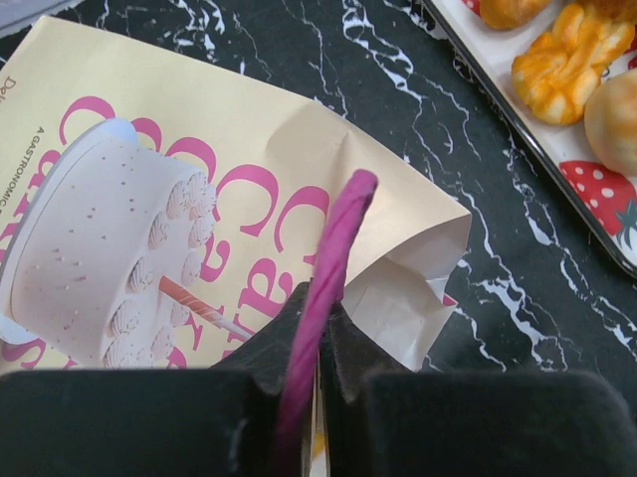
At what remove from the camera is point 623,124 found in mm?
305

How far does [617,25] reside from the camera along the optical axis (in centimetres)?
34.0

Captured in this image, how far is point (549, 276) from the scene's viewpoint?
0.337 m

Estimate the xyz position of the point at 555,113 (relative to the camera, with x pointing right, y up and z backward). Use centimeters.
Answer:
(18.6, 9.8, -33.3)

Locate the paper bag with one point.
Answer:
(207, 129)

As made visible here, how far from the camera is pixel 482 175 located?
349 millimetres

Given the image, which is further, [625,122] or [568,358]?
[568,358]

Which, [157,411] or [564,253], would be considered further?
[564,253]

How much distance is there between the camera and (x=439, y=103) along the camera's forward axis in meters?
0.358

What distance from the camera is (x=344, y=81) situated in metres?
0.360

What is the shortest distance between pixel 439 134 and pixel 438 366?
0.185 meters

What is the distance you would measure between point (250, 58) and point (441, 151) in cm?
17.7

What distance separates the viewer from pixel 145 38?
1.185 feet

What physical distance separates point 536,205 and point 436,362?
15.1cm

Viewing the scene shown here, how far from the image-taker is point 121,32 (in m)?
0.361

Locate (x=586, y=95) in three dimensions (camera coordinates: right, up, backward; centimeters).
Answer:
(21.2, 11.3, -33.5)

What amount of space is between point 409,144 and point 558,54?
134 millimetres
